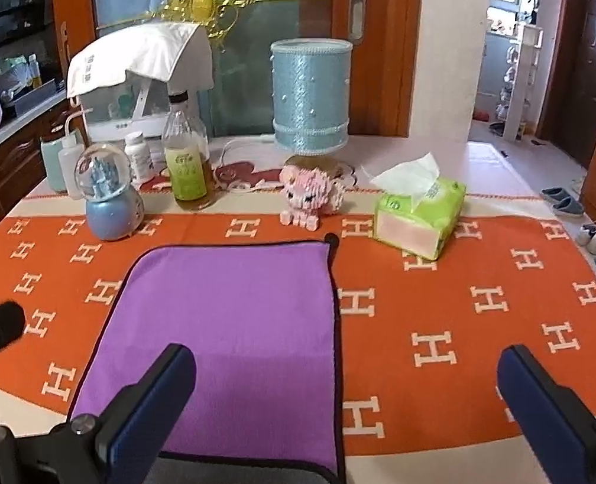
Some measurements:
[request] Can you see whether the surface at (321, 355) or the surface at (455, 473) is farther from the camera? Return JSON.
[reply] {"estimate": "surface at (321, 355)"}
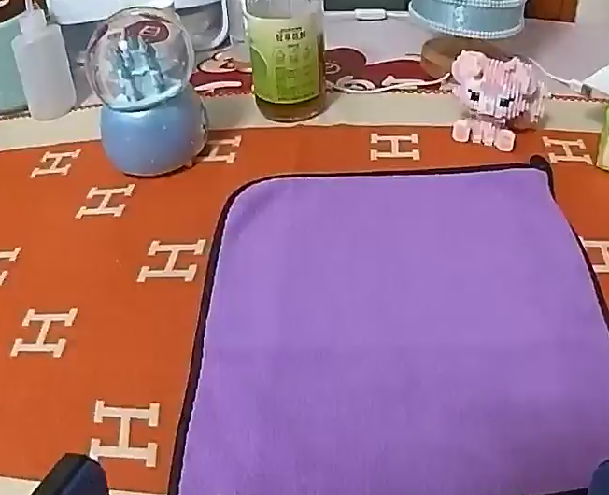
[request] Can you see whether the surface at (93, 252) or the surface at (587, 384) is farther from the camera? Return JSON.
[reply] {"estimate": "surface at (93, 252)"}
